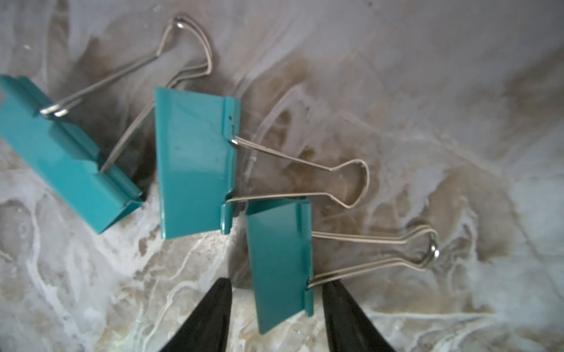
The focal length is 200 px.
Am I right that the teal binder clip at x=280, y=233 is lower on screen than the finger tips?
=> no
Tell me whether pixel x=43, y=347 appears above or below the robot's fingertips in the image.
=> below
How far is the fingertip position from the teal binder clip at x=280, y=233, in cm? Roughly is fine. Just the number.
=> 4
